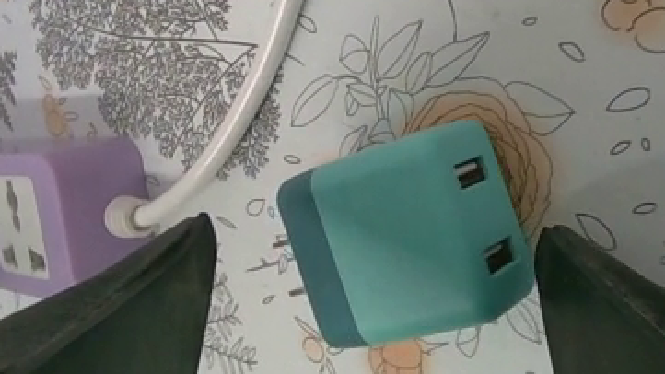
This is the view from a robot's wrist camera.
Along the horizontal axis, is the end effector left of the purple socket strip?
no
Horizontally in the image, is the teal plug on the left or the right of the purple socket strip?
right
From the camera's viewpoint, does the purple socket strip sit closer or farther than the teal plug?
farther
